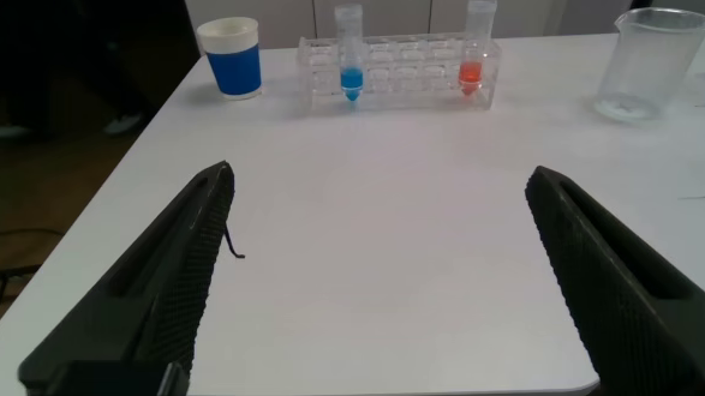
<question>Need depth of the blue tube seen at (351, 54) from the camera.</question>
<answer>It's roughly 46.3 cm from the lens.</answer>
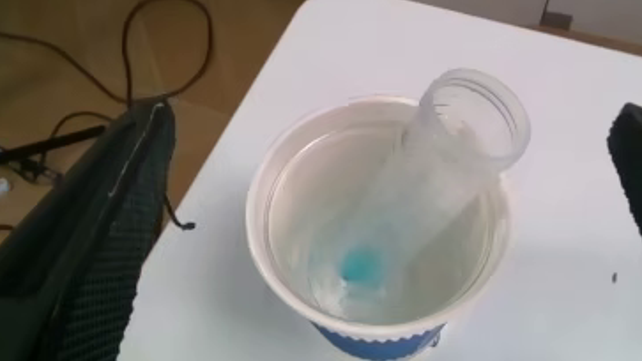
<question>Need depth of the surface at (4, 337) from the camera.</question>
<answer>It's roughly 7.0 cm from the lens.</answer>
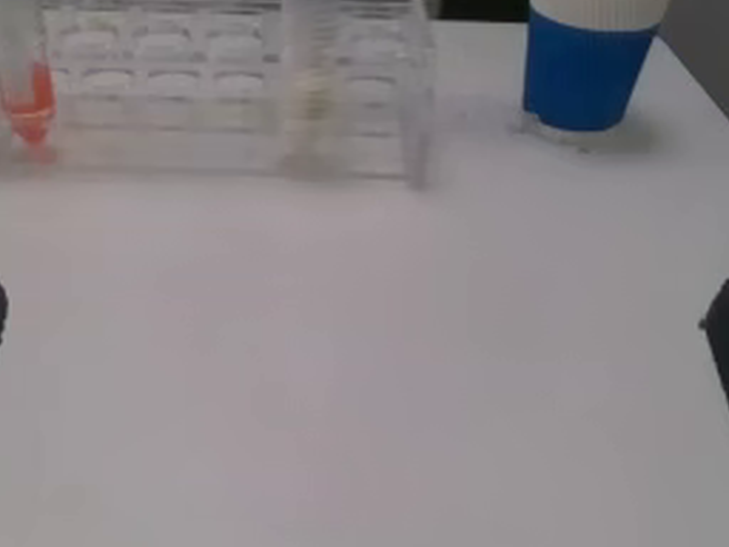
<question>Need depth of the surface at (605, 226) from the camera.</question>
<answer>It's roughly 47.4 cm from the lens.</answer>
